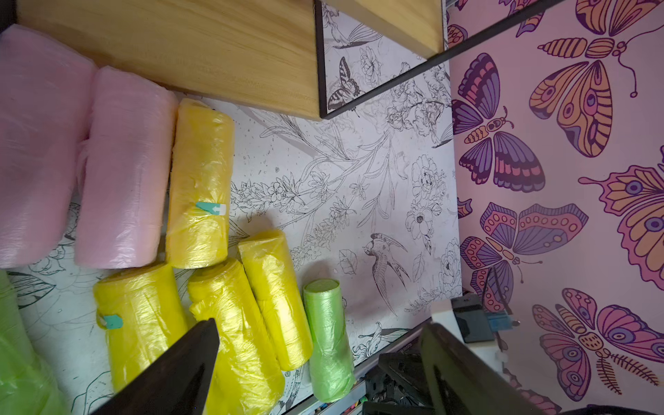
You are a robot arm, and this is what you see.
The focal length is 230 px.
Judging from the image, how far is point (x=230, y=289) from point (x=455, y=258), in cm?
Best guess: 55.0 cm.
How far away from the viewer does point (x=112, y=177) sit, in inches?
Close to 6.8 in.
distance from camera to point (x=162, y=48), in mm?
Looks like 220 mm.
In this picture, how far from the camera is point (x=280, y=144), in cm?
It's 30.2 cm away.
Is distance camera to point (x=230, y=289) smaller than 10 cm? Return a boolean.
False
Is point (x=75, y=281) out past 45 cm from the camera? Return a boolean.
False
